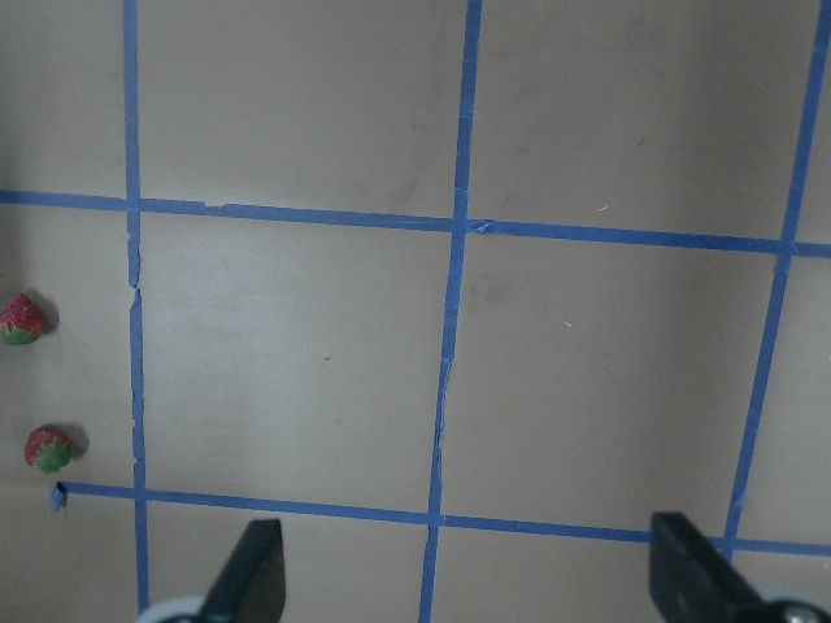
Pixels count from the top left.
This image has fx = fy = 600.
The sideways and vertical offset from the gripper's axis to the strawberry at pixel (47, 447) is 30.5 cm left and 7.9 cm down.
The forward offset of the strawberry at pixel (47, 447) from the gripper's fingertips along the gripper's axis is 30.0 cm.
